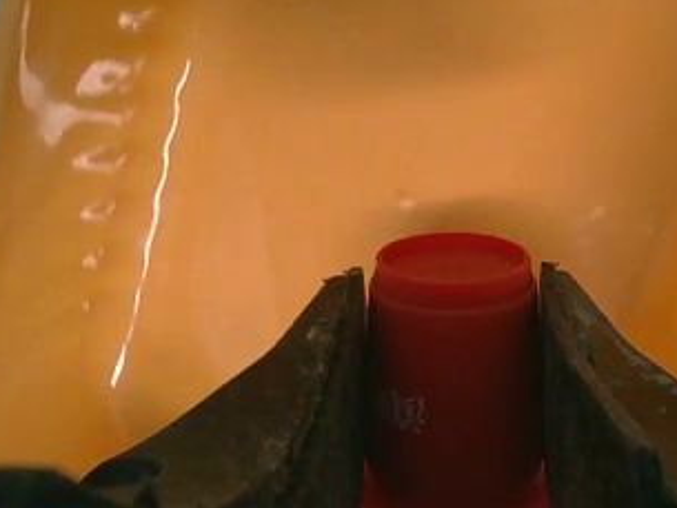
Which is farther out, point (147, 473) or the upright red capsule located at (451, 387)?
upright red capsule located at (451, 387)

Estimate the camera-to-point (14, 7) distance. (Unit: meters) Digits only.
0.170

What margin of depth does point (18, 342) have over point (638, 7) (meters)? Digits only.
0.034

